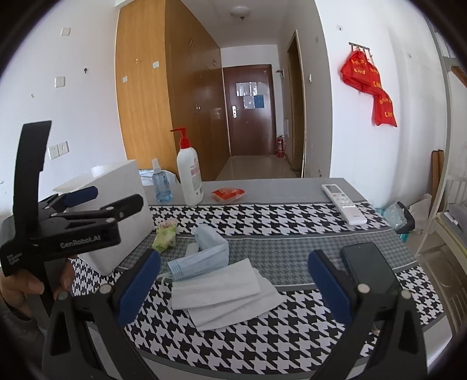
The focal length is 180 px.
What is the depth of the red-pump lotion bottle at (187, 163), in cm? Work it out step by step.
Real span: about 19.8 cm
Edges: (182, 127), (194, 206)
Apparent span = sqrt((194 - 182)^2 + (206 - 127)^2) = 80 px
Distance = focal length * real span / apparent span = 180 * 19.8 / 80 = 44.5 cm
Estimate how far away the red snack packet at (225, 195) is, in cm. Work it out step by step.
Real span: about 8.8 cm
Edges: (211, 195), (244, 195)
Apparent span = 244 - 211 = 33 px
Distance = focal length * real span / apparent span = 180 * 8.8 / 33 = 48.0 cm
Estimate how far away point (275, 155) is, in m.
3.736
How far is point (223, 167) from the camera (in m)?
3.226
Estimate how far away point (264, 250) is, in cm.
29.1
